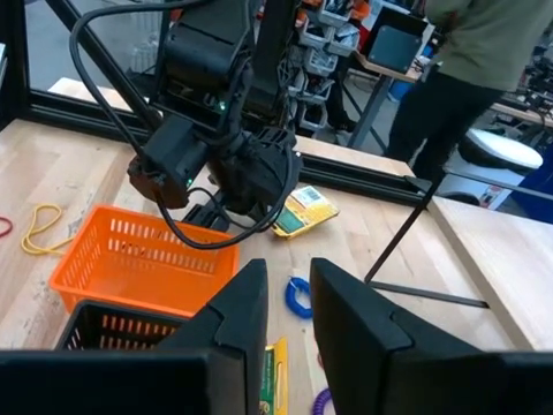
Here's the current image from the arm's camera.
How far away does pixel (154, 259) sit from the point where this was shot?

40.1 centimeters

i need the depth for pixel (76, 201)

44.3 centimeters

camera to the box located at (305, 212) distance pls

56.1 centimeters

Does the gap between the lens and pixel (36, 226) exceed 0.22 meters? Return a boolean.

true

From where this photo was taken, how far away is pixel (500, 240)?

38.5 centimeters

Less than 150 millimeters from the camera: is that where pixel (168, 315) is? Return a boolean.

false

